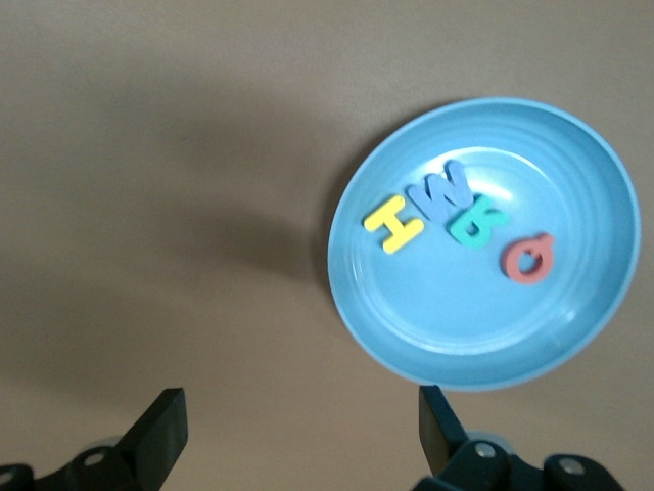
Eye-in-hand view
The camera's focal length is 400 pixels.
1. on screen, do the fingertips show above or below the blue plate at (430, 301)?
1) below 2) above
1
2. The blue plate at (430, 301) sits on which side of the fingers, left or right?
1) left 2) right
2
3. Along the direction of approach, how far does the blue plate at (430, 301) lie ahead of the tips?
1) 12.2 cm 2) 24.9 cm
1
